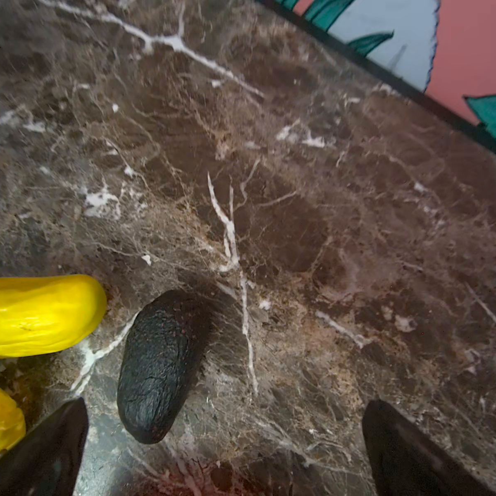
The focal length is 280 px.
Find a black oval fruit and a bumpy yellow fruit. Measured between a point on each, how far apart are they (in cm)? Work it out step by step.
Black oval fruit: pixel (169, 333), depth ~ 17.6 cm
Bumpy yellow fruit: pixel (1, 317), depth ~ 16.8 cm
Gap across the image ~ 10.1 cm
Depth gap = 17.6 - 16.8 = 0.8 cm
Total distance = sqrt(gap across the image**2 + depth gap**2) = sqrt(10.1**2 + 0.8**2) = 10.1 cm
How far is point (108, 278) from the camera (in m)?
0.224
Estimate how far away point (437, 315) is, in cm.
22.0
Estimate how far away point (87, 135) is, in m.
0.249
